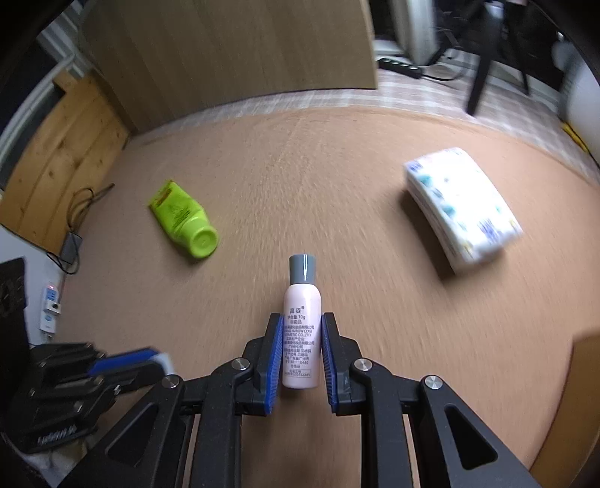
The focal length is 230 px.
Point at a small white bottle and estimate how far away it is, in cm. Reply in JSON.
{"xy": [303, 366], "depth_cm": 10.3}
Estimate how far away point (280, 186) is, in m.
0.19
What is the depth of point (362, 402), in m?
0.06
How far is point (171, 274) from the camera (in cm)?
19.8
